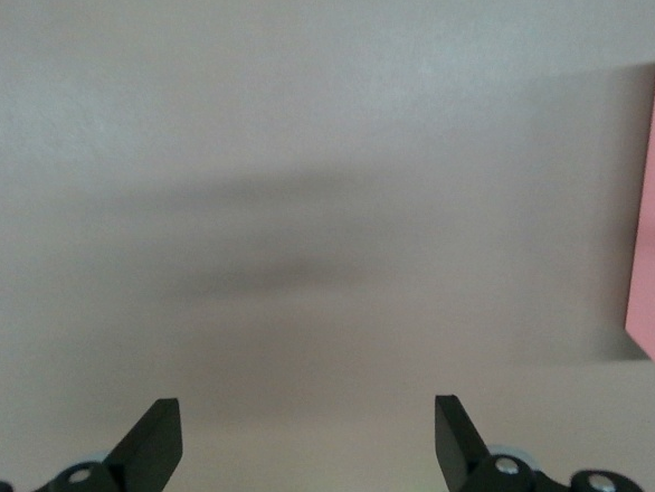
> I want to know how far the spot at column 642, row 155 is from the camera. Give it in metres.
0.44
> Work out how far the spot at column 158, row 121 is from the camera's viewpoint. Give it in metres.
0.48
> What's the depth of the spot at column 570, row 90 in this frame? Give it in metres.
0.43
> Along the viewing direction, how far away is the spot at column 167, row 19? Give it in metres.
0.45
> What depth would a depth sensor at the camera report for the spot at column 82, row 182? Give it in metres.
0.51
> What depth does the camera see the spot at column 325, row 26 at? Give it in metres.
0.43
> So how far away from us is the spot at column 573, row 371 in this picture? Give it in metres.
0.52
